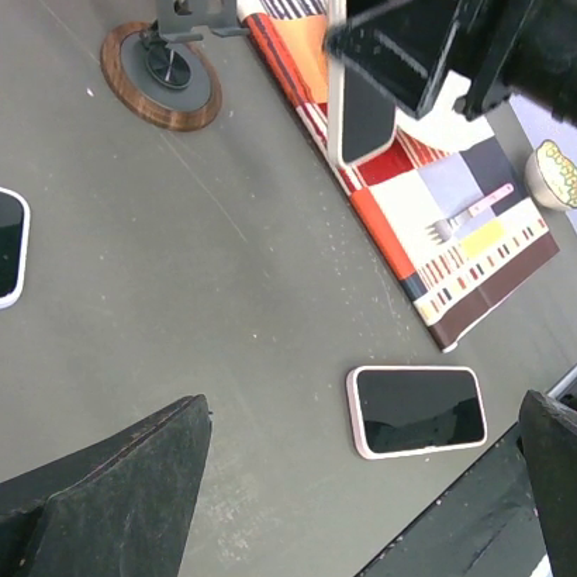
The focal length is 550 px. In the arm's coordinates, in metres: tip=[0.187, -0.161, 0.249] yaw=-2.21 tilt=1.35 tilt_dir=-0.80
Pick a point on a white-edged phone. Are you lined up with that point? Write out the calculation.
White-edged phone: pixel (359, 111)
Where the gripper would land if it went straight down: (129, 502)
Offset right in the picture ≈ 0.070 m
Offset up in the picture ≈ 0.241 m
Picture right, in the arm's axes = (cos(yaw), sin(yaw)) = (cos(-2.21), sin(-2.21)) = (-0.597, -0.803)
Picture up, in the arm's axes = (-sin(yaw), cos(yaw)) = (0.803, -0.597)
Move = offset right × picture right + offset up × picture up = 0.070 × (-0.597, -0.803) + 0.241 × (0.803, -0.597) = (0.152, -0.200) m
Target = tip + move = (0.187, -0.161) + (0.152, -0.200) = (0.339, -0.361) m
Distance to move = √(0.152² + (-0.200)²) = 0.251 m
Lined up (within 0.02 m)? 0.251 ≥ 0.02, so no
